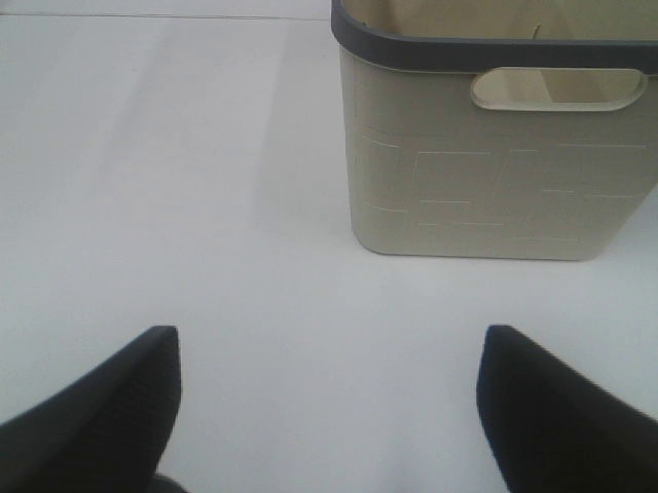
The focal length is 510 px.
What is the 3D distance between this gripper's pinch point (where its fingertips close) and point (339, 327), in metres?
0.280

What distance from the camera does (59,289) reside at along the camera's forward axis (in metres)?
0.419

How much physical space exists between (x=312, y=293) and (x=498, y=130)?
0.192 meters

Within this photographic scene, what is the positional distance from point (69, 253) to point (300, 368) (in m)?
0.226

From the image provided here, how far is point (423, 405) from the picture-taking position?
1.174ft

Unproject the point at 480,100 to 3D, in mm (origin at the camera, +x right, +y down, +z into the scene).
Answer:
(86, -73, 294)

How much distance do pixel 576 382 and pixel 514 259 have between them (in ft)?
1.190

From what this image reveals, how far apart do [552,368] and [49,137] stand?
56.5cm

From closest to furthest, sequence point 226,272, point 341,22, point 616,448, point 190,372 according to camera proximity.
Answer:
point 616,448
point 341,22
point 190,372
point 226,272

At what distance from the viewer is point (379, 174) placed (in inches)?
13.91

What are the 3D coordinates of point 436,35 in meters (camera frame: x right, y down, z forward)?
(0.128, -0.232, 0.621)

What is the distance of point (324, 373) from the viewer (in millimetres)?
373

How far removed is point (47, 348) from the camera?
15.22 inches

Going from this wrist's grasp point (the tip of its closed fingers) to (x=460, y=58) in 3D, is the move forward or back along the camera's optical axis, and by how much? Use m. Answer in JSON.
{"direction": "forward", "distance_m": 0.151}

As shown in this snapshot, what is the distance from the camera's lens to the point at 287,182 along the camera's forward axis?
1.632ft

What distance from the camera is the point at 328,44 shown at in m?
0.652

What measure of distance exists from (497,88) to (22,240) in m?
0.507

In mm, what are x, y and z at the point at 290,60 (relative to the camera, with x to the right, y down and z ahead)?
(-48, -206, 631)

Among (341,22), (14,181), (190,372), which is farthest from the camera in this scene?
(14,181)

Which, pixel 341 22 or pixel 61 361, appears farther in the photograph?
pixel 61 361

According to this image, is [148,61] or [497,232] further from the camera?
[148,61]

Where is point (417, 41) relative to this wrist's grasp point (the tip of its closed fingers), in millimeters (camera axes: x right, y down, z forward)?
(46, -128, 148)

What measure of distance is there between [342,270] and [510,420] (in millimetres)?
328

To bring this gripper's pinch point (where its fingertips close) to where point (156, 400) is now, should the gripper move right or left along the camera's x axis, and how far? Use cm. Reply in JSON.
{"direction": "left", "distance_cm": 3.5}

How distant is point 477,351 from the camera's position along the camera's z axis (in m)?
0.383

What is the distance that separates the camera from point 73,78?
0.605 meters
